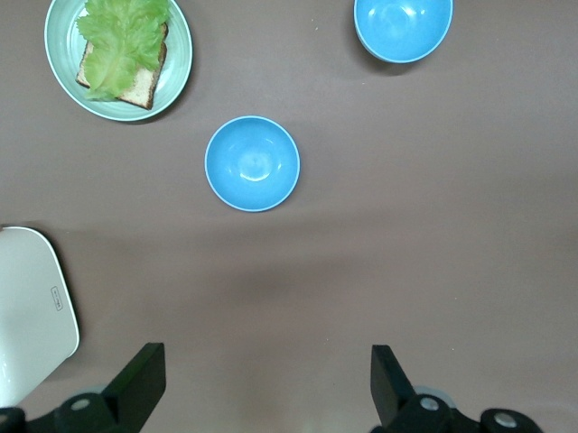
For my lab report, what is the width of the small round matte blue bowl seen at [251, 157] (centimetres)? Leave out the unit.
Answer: 13.5
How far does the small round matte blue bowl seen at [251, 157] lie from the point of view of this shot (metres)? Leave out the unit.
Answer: 0.534
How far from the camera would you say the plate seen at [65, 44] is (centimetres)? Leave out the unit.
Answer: 49.3
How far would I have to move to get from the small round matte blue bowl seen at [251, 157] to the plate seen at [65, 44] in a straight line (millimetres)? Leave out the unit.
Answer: 305
